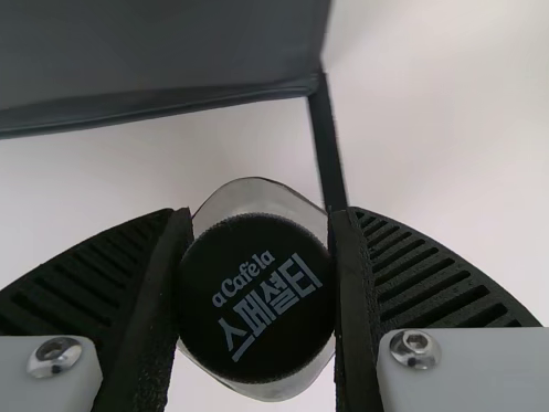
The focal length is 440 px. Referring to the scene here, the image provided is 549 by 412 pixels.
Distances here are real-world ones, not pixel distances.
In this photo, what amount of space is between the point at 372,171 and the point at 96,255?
0.844ft

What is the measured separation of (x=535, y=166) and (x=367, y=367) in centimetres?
32.4

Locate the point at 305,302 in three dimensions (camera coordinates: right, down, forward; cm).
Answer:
(0.7, 2.1, 9.5)

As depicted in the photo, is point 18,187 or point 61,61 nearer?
point 61,61

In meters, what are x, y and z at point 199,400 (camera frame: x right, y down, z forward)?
(-0.049, 0.128, 0.291)

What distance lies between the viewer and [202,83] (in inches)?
11.78

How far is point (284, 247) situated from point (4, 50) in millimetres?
208

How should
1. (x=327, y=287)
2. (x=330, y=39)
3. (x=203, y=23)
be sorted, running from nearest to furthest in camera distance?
1. (x=327, y=287)
2. (x=203, y=23)
3. (x=330, y=39)

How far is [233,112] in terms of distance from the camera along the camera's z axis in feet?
1.09

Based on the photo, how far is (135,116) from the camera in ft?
1.06

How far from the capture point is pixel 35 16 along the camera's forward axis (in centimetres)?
19.8

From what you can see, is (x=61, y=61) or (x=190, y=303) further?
(x=61, y=61)

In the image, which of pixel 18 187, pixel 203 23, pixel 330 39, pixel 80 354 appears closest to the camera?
pixel 80 354

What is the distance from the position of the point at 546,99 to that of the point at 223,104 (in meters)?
0.26

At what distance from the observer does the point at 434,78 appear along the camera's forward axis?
0.34m

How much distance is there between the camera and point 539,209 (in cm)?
31.9

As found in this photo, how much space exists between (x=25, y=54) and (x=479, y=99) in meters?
0.31

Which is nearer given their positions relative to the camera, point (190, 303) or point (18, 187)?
point (190, 303)

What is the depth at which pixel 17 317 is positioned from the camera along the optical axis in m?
0.08

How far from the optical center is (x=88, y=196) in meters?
0.32

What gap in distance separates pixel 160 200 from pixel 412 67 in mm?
222

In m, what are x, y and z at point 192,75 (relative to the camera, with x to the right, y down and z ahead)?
(-0.053, -0.085, 0.284)

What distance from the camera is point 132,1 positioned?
0.659ft
